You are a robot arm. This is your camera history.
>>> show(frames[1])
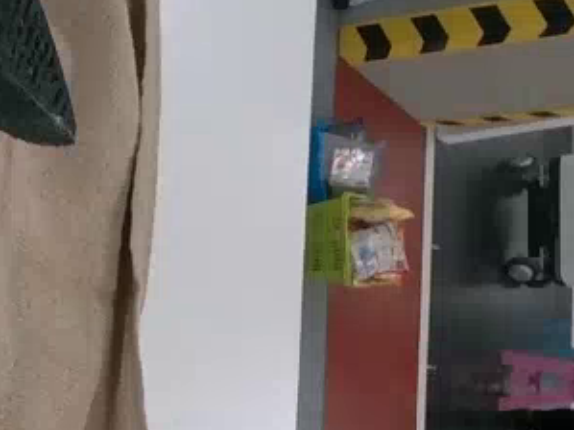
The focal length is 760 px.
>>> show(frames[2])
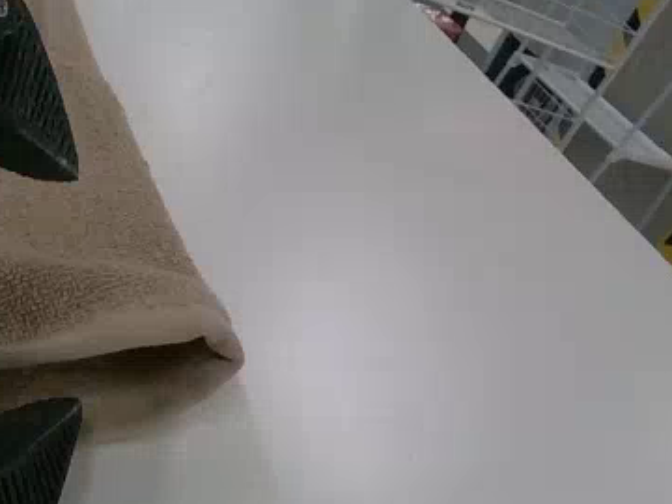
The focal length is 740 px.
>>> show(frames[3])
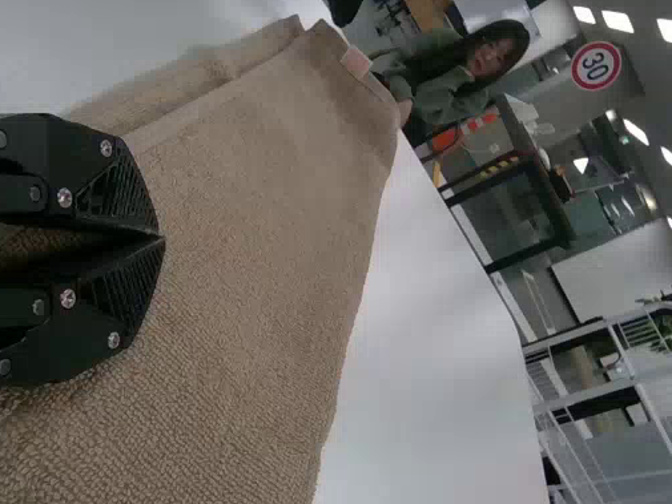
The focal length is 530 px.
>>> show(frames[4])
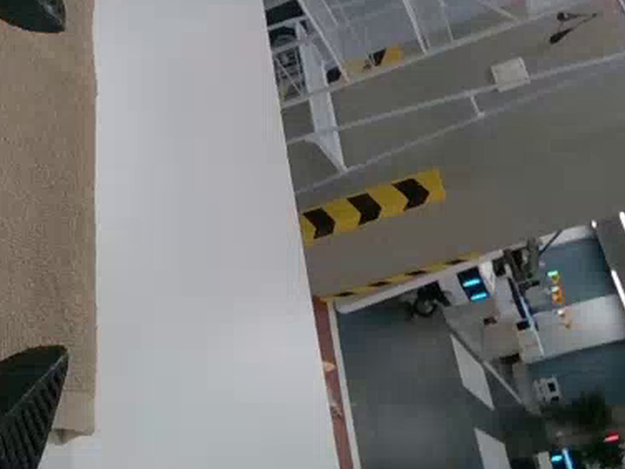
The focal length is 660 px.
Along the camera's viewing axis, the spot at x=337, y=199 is 2.5 metres out.
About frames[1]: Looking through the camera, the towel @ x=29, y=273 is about 0.4 metres away.
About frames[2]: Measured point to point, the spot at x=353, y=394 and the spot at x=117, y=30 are 0.3 metres apart.
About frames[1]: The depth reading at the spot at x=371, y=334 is 2.6 metres.
